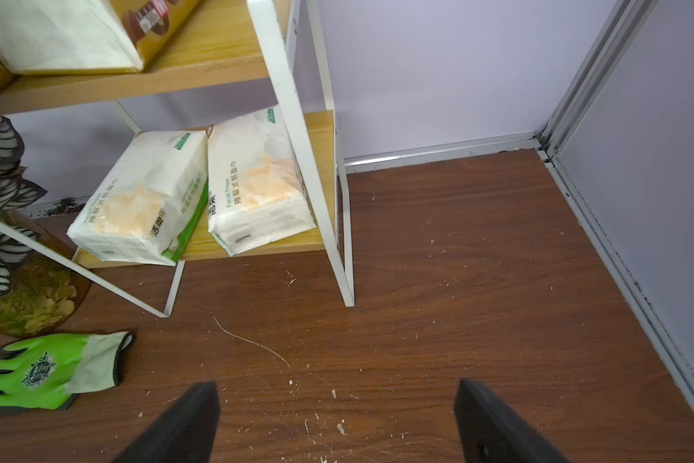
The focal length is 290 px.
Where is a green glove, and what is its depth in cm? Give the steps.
Location: (48, 368)
Edges: (40, 336), (48, 409)
Apparent size = sqrt((48 - 40)^2 + (409 - 336)^2) = 73 px
True size ≈ 10.6 cm
Depth = focal length * true size / apparent size = 290 * 10.6 / 73 = 42.1 cm
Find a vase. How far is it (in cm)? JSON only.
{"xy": [48, 291], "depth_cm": 44.8}
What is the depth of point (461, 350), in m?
0.38
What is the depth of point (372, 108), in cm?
49.8
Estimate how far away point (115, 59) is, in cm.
14.1
